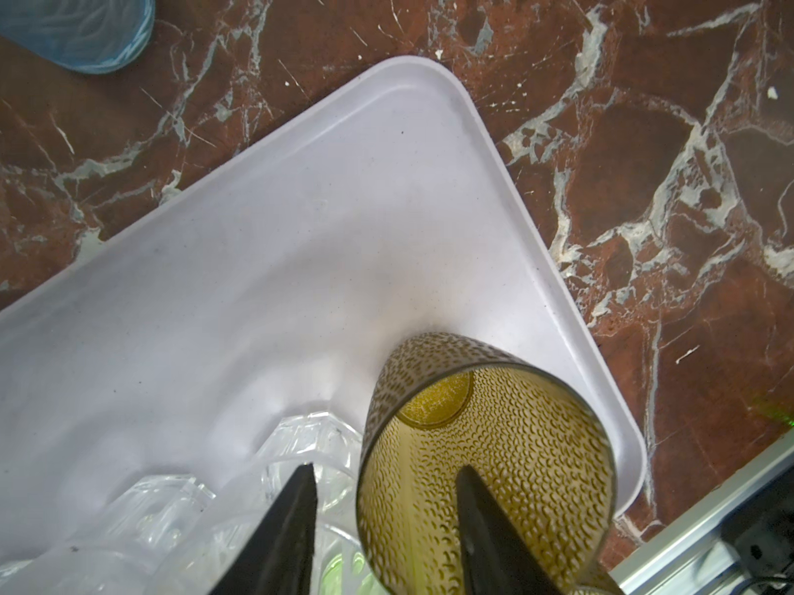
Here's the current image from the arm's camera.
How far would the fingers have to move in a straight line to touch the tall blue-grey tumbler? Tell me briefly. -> I'd put it at 20.8 cm.
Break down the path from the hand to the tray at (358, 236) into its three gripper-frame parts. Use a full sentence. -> Go 1.6 cm to the left, 3.3 cm up and 11.5 cm forward.
